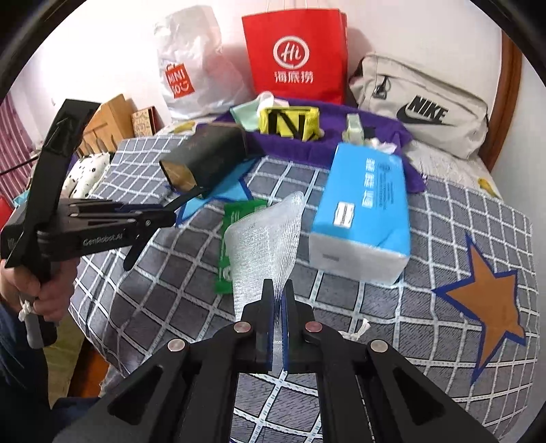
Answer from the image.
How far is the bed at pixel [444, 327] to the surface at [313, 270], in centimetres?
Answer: 14.8cm
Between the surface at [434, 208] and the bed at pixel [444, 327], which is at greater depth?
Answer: The surface at [434, 208]
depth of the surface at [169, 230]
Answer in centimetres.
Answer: 25.1cm
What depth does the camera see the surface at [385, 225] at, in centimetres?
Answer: 15.9cm
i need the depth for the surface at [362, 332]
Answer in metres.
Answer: 0.159m
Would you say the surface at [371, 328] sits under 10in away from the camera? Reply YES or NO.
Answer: YES
